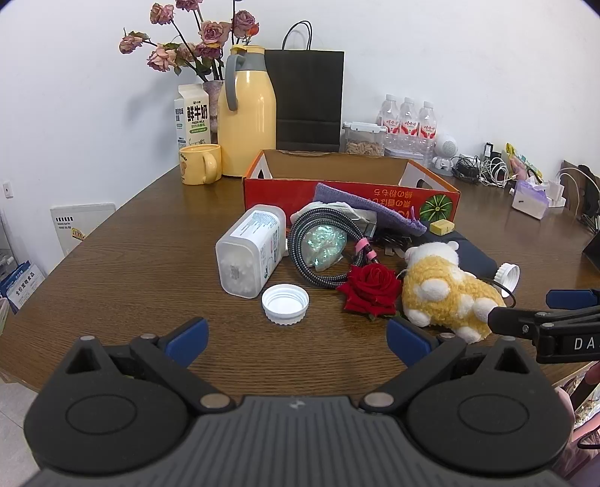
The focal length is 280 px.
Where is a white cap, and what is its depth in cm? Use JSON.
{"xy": [284, 301], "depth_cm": 24.2}
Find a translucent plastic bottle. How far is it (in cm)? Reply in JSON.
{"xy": [428, 124], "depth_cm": 74.1}
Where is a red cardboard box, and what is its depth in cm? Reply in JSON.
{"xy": [294, 169], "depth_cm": 58.4}
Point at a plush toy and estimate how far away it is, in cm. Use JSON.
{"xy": [442, 295], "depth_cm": 20.7}
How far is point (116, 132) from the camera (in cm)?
77.6
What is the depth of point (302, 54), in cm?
60.2
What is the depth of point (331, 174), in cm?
59.0
